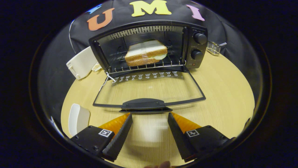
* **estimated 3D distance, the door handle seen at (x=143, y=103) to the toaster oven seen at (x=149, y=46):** 6.8 in.
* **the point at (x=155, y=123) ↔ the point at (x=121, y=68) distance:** 9.0 in.
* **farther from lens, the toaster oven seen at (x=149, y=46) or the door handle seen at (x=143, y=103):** The toaster oven.
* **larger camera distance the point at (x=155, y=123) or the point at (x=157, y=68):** The point at (x=157, y=68).
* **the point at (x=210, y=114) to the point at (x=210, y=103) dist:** 1.6 in.
